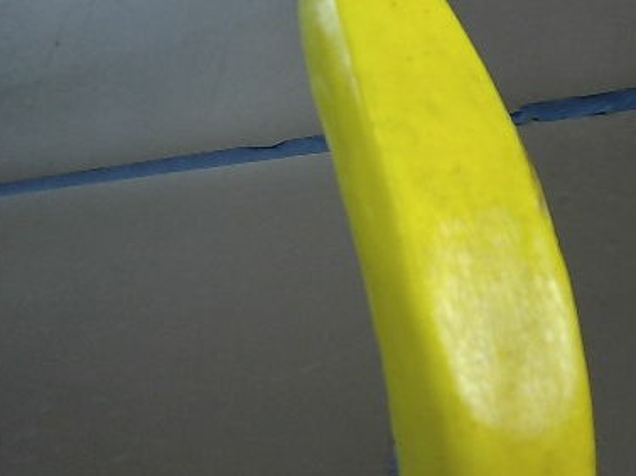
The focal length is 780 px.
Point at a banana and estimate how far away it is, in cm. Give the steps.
Pixel: (471, 299)
Edges: (360, 257), (547, 215)
Size in the image = √((547 - 360)² + (257 - 215)²) = 192 px
Real size ≈ 3.1 cm
Distance = focal length × real size / size in the image = 780 × 3.1 / 192 = 12.6 cm
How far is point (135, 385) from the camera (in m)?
0.444
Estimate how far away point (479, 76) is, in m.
0.140
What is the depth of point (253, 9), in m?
0.483
